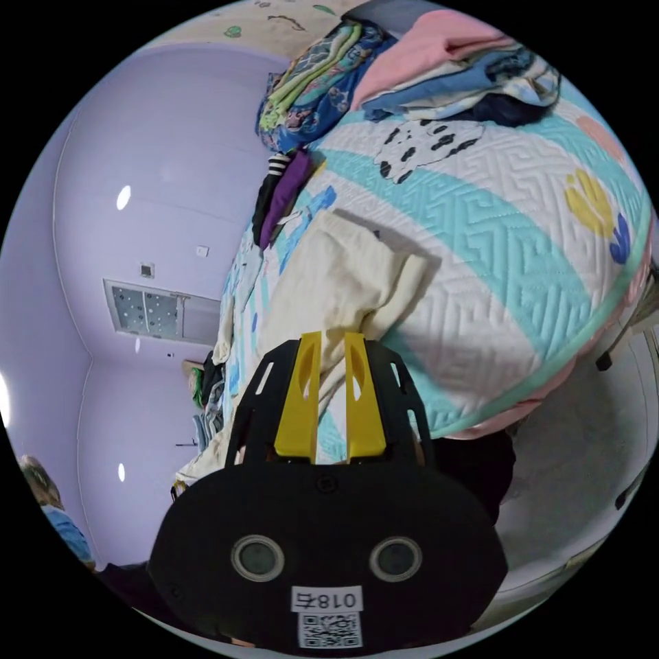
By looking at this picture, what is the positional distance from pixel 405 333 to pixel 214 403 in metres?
1.255

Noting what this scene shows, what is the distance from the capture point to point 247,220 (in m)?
1.342

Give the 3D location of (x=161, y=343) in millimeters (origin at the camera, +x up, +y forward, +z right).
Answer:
(-100, 2059, -2349)

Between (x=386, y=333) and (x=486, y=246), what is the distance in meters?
0.114

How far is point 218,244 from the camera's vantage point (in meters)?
1.423

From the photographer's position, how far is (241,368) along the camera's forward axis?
0.715m

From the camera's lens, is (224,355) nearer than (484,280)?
No

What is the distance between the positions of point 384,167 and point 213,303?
2194 millimetres

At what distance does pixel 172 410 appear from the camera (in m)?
2.211

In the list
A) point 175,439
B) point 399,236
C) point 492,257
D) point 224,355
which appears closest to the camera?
point 492,257

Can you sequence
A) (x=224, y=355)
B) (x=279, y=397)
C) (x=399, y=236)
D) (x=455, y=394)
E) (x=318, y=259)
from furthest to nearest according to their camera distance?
(x=224, y=355), (x=318, y=259), (x=399, y=236), (x=455, y=394), (x=279, y=397)

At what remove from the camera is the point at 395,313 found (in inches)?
6.26

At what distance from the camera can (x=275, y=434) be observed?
0.063 metres

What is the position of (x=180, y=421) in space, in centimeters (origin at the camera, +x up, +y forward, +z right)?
(-126.8, 218.8, -225.6)

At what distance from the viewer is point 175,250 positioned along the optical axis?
1.290 metres

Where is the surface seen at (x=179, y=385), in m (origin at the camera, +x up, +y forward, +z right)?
(-0.784, 2.477, -2.439)

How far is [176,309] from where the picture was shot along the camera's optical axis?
1.785 metres

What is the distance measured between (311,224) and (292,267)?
81 millimetres

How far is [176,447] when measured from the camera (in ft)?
6.369

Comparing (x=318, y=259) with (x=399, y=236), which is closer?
(x=399, y=236)

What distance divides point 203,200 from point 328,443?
1.763 meters

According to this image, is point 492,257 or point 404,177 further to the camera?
point 404,177

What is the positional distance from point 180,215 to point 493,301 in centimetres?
190.0
